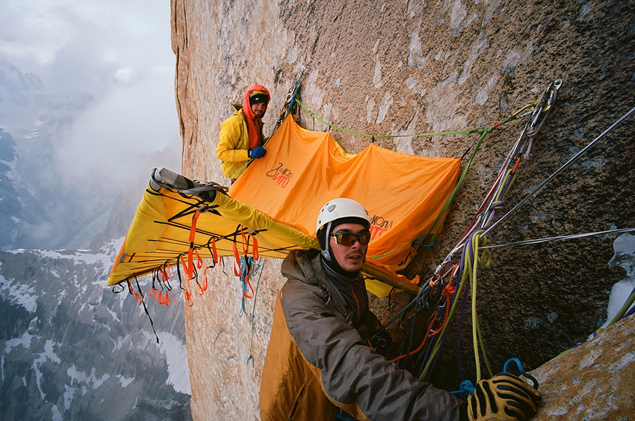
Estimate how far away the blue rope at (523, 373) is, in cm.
83.0
